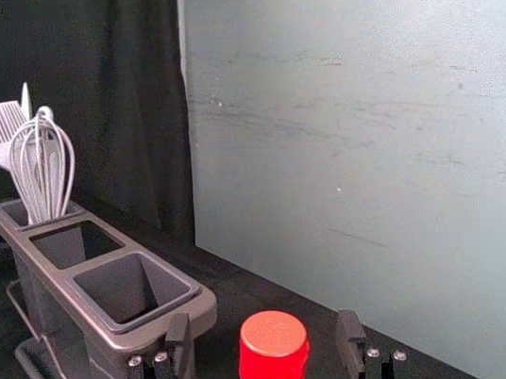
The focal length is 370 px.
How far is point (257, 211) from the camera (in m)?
0.901
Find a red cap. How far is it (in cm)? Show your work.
Pixel: (274, 346)
Edge pixels: (240, 353), (307, 355)
Span in pixels = √((307 − 240)² + (355 − 353)²) = 67 px
Physical span ≈ 2.5 cm
Distance from the camera = focal length × physical span ÷ span in pixels = 370 × 2.5 ÷ 67 = 13.8 cm
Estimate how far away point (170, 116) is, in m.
0.938
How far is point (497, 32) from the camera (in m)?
0.515
